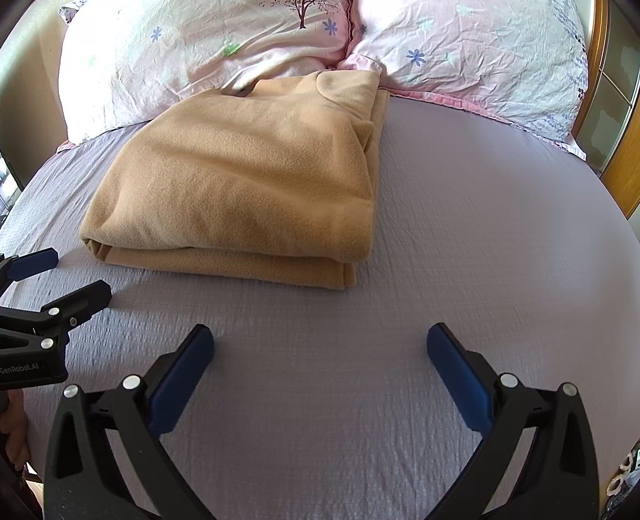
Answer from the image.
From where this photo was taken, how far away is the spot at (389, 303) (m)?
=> 0.122m
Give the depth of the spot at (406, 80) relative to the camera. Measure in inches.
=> 10.6in
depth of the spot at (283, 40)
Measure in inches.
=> 8.9in
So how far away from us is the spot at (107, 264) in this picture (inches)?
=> 5.3in
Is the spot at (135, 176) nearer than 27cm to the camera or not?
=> yes
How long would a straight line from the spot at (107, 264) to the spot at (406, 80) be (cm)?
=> 38.5cm
